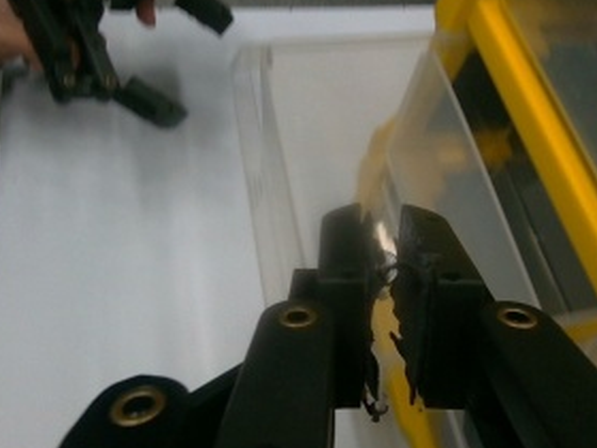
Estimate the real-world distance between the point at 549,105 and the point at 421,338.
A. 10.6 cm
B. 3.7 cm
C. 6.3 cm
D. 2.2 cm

A. 10.6 cm

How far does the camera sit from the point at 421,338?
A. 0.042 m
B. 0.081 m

B. 0.081 m

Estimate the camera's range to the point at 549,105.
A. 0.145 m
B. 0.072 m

A. 0.145 m

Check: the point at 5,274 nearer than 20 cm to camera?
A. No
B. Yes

A. No

